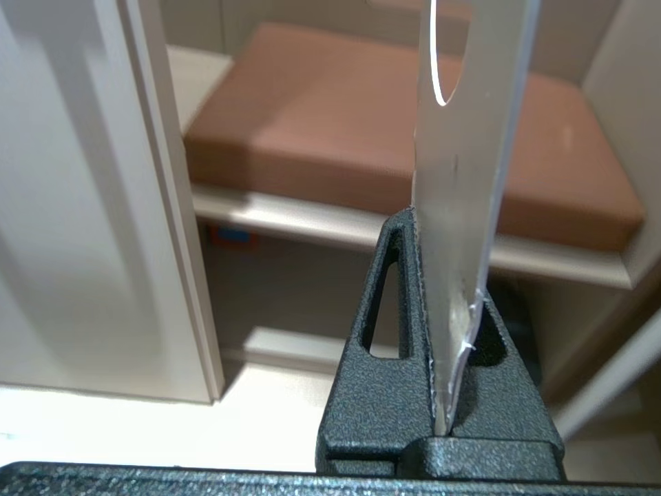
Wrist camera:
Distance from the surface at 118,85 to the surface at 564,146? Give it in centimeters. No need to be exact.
Approximately 65 centimeters
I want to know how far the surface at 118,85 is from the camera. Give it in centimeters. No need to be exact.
Approximately 43 centimeters
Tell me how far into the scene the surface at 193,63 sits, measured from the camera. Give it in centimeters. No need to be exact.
Approximately 98 centimeters
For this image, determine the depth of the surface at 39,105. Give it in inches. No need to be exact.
Approximately 18 inches
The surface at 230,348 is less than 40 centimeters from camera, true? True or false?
False
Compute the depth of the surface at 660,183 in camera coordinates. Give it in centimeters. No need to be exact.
Approximately 60 centimeters
